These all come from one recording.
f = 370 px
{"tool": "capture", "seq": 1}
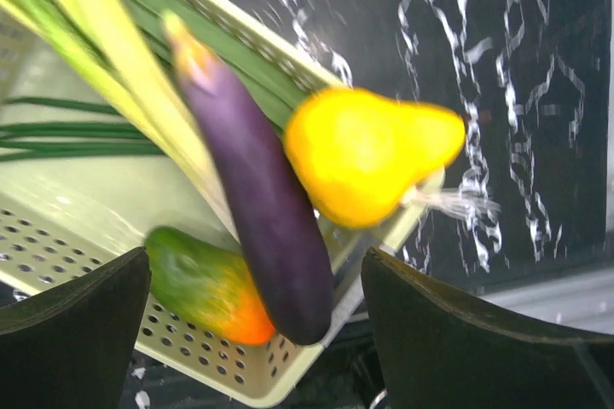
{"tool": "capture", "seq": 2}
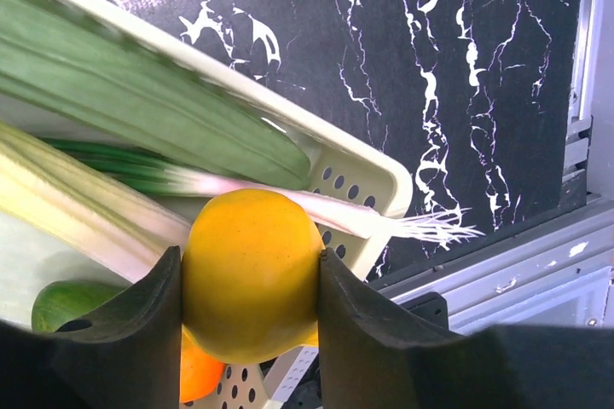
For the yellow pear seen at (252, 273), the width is 1.6 in.
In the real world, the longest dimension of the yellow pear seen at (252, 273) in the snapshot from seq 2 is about 2.4 in.
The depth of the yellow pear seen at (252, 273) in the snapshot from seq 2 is 4.6 in.
